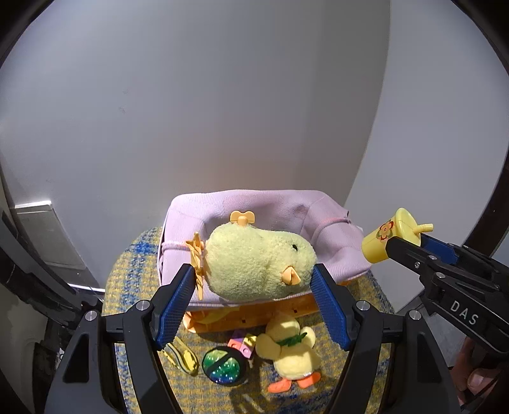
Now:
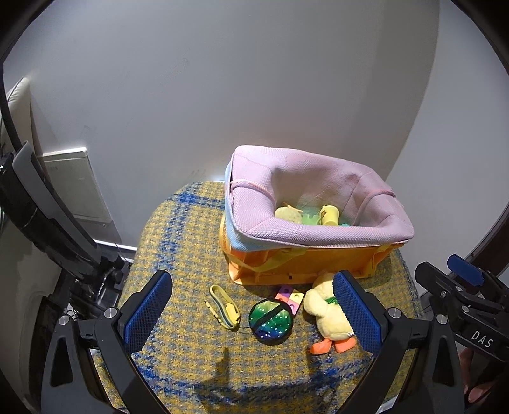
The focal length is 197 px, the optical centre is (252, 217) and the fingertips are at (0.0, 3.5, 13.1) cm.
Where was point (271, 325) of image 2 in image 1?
[220, 373]
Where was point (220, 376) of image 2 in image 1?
out of view
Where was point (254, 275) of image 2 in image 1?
[204, 325]
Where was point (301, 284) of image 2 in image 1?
[255, 327]
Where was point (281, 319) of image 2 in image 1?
[229, 367]
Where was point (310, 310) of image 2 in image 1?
[262, 355]
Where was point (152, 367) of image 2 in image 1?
[128, 408]
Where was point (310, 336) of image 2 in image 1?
[270, 375]
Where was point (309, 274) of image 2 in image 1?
[263, 316]
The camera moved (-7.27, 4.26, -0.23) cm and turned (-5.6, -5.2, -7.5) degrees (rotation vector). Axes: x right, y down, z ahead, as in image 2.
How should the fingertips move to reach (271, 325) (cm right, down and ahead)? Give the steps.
Same point in image 1: (220, 373)
Lens distortion: too large to triangulate
Depth: about 21.9 cm
Right of the camera: about 2.3 cm
Down from the camera: about 13.5 cm
From the fingertips = (right, down, depth) - fingertips = (2.3, 13.5, 21.9) - (0.0, 3.5, 13.1) = (2.3, 10.0, 8.8) cm
Between the fingers? no
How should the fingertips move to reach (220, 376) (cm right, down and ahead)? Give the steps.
Same point in image 1: out of view, so can't triangulate
Depth: about 20.6 cm
Right of the camera: about -4.4 cm
Down from the camera: about 22.1 cm
From the fingertips = (right, down, depth) - fingertips = (-4.4, 22.1, 20.6) - (0.0, 3.5, 13.1) = (-4.4, 18.6, 7.5) cm
Between the fingers? no
